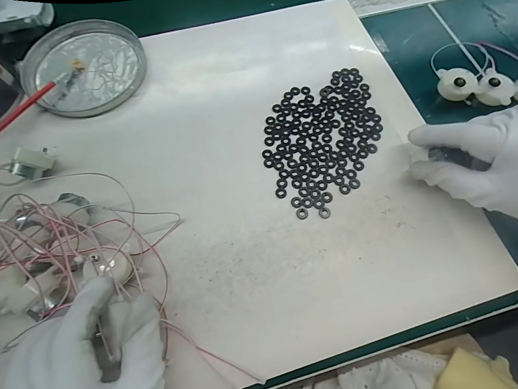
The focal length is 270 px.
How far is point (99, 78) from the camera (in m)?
0.301
